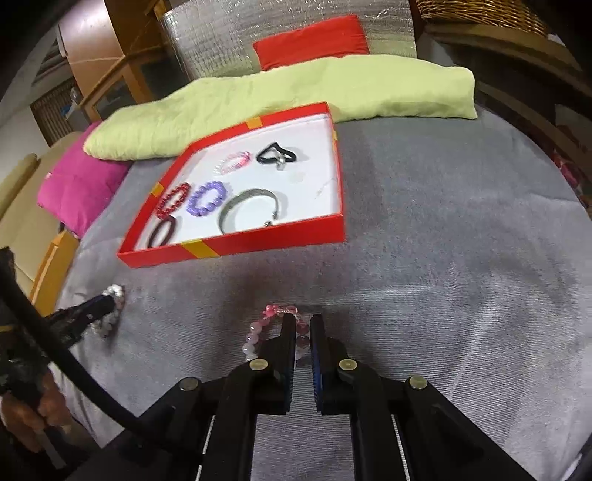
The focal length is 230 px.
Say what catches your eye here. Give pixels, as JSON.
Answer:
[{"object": "pink bead bracelet", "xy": [259, 329]}]

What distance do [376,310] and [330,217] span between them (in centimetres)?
6.9

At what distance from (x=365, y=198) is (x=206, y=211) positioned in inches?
6.57

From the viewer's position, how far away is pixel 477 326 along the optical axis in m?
0.109

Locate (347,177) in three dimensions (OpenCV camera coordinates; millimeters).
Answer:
(50, -86, 222)

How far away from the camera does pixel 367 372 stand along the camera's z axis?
0.072 m

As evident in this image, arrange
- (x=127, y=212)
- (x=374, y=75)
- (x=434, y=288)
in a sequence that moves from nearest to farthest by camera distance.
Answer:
(x=434, y=288)
(x=374, y=75)
(x=127, y=212)

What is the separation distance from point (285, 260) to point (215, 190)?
151mm

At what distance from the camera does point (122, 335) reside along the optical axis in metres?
0.175

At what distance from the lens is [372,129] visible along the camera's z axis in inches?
11.13

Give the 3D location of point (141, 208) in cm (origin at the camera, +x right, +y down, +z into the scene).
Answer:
(-22.4, -7.3, 25.8)

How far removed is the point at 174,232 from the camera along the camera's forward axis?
0.771ft

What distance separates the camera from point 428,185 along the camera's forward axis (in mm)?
193

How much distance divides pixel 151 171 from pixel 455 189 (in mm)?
560

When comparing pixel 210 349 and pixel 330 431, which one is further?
pixel 210 349

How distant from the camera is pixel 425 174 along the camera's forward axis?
8.02 inches

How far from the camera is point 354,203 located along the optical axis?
19.7 centimetres

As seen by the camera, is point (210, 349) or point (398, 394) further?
point (210, 349)
